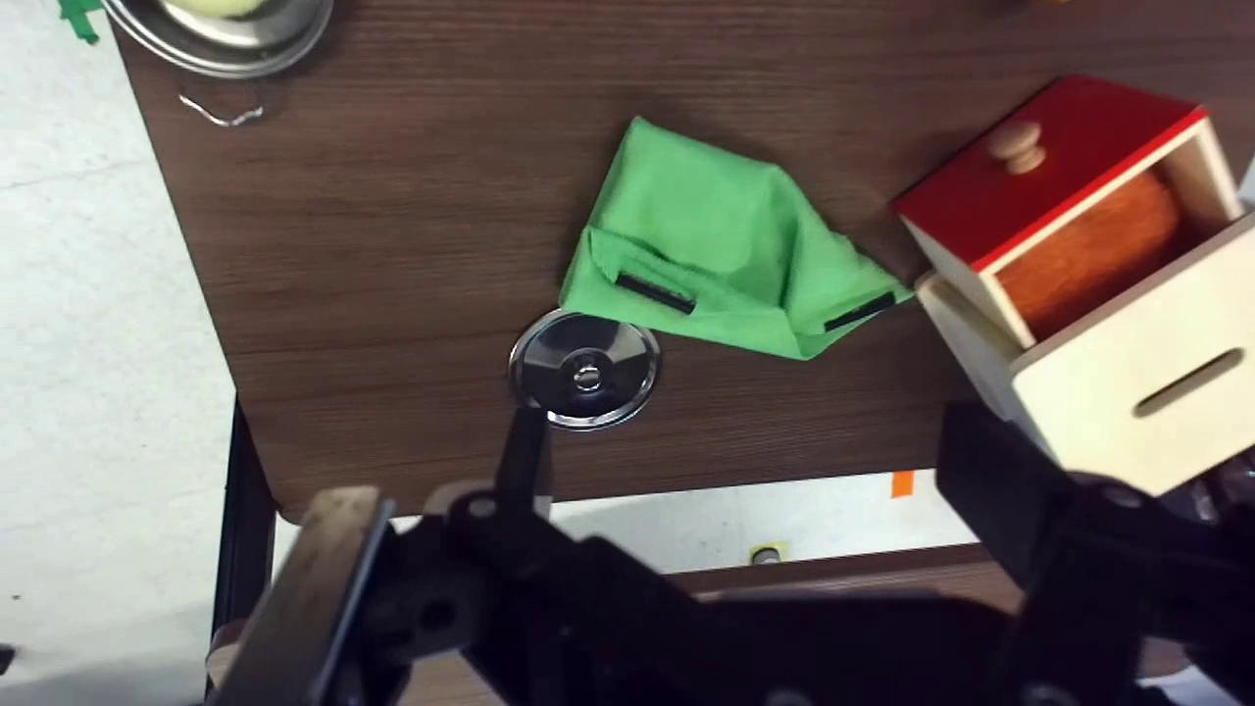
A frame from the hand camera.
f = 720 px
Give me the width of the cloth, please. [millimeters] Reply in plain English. The estimated width of the cloth is 107 millimeters.
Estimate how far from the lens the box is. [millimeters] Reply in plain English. As far as I can tell, the box is 364 millimeters from the camera.
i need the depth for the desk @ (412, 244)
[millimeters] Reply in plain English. The desk lies at roughly 402 millimeters from the camera.
